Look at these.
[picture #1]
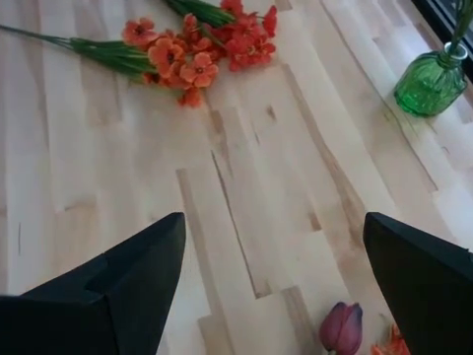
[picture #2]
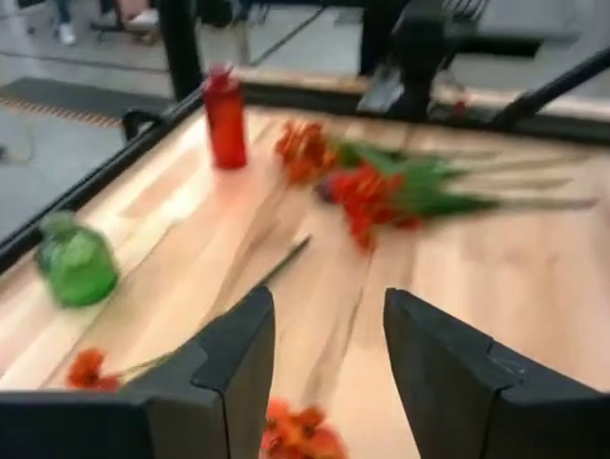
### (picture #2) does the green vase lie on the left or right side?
left

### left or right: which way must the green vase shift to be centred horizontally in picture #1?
left

